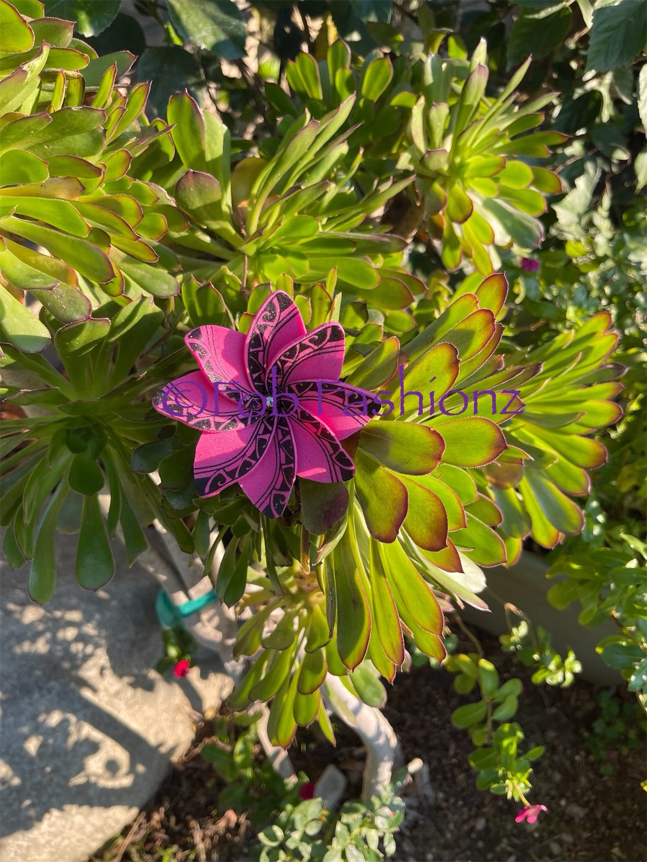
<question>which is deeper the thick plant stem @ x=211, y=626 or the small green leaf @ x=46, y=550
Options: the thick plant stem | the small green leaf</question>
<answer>the thick plant stem</answer>
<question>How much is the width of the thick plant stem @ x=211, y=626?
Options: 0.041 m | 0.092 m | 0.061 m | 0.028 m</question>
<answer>0.028 m</answer>
